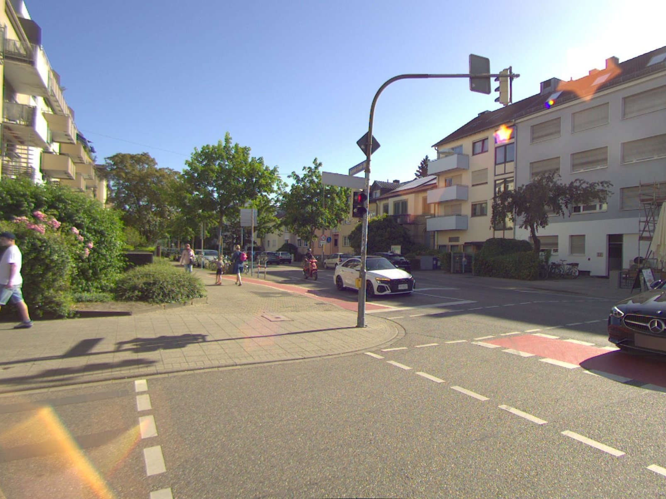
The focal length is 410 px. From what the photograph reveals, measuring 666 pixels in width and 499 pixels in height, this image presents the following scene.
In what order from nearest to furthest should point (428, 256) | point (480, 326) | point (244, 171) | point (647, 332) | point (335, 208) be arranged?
point (647, 332)
point (480, 326)
point (244, 171)
point (428, 256)
point (335, 208)

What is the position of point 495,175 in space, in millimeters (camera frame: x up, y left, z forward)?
(6146, -14061, 34660)

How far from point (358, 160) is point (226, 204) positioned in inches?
912

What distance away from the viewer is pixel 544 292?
51.0 feet

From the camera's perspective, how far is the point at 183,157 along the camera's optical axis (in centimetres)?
2952

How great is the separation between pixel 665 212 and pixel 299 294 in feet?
66.7

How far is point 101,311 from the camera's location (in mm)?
9049

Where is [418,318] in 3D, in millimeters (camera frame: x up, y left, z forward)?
(-1599, -2072, 9743)

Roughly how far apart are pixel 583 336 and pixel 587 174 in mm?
24371

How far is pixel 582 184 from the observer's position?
22.5 m

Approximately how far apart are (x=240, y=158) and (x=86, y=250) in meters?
24.1

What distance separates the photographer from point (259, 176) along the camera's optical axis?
31.5 meters

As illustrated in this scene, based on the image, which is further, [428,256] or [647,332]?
[428,256]

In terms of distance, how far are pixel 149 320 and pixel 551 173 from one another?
24256 millimetres

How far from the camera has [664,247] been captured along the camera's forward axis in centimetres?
1929

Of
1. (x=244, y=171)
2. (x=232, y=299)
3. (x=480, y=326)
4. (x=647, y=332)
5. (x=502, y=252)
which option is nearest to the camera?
(x=647, y=332)

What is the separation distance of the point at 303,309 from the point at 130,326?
14.1ft

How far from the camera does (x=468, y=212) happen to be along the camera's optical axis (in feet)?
123

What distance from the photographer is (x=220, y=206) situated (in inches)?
1224

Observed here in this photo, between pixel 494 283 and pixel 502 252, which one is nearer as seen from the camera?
pixel 494 283

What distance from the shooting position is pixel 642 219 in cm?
2383

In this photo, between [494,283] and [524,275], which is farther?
[524,275]

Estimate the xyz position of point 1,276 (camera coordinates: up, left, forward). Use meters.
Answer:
(-0.46, 5.77, 7.60)
